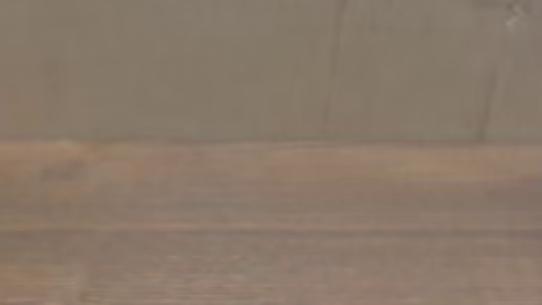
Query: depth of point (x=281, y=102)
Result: About 63.1 centimetres
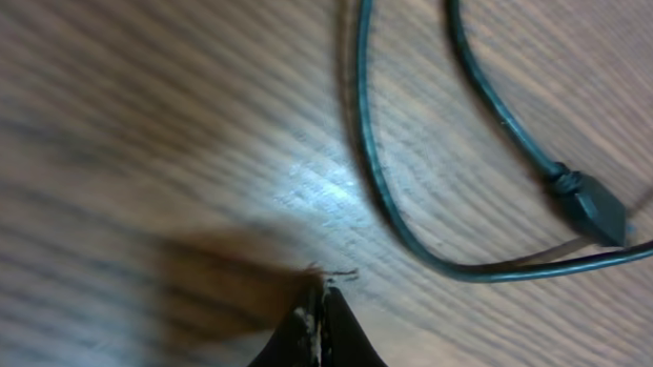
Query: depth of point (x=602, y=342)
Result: About 13.4 centimetres
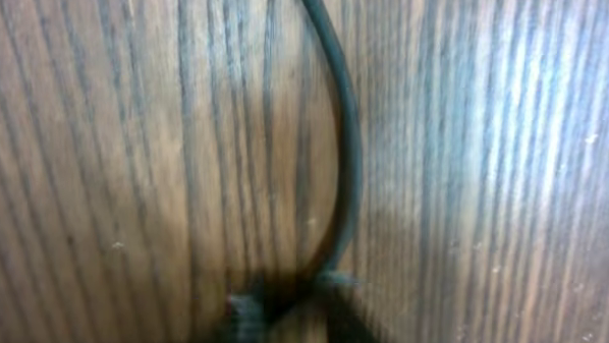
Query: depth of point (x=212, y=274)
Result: About 9.7 centimetres
